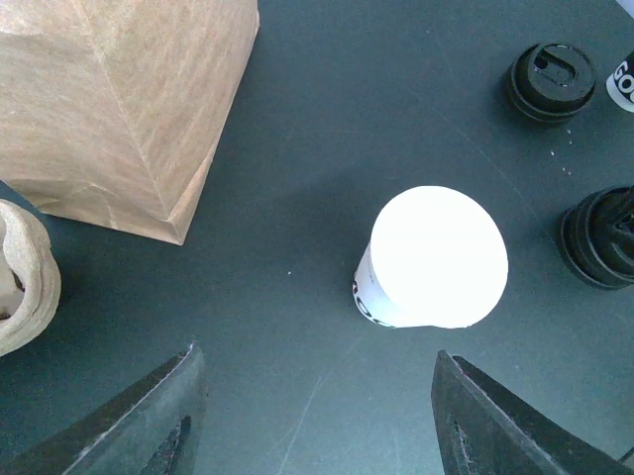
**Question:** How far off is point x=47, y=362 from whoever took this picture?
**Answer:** 0.28 meters

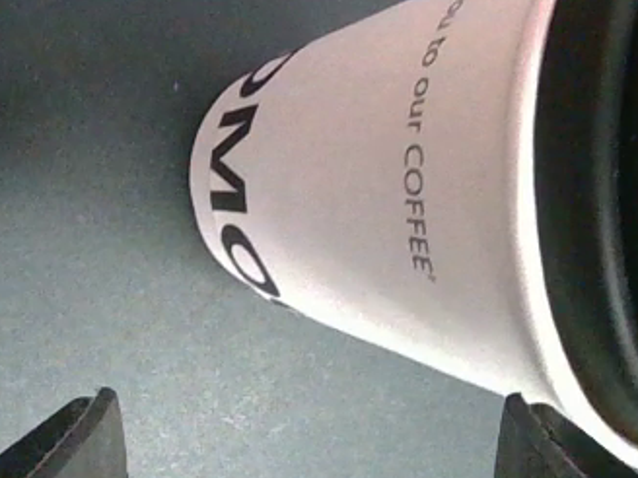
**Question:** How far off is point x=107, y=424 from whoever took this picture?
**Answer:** 0.09 meters

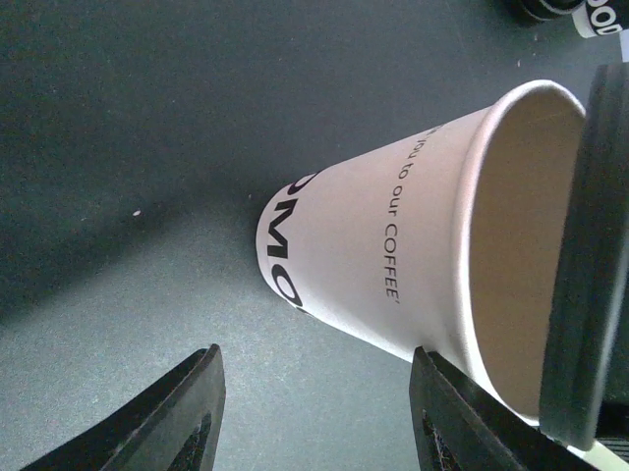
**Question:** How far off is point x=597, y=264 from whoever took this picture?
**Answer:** 0.06 meters

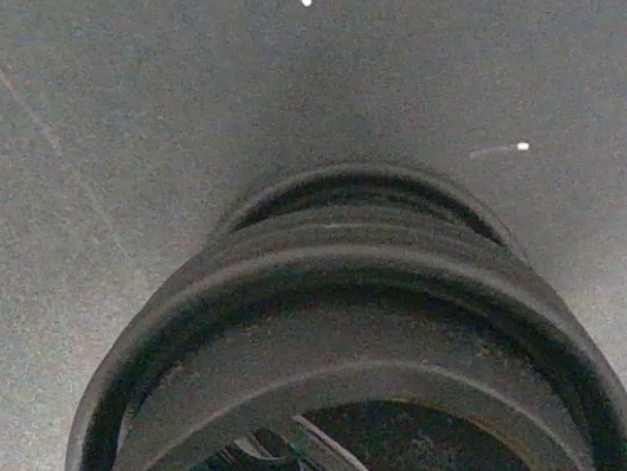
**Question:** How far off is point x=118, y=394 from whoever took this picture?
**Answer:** 0.10 meters

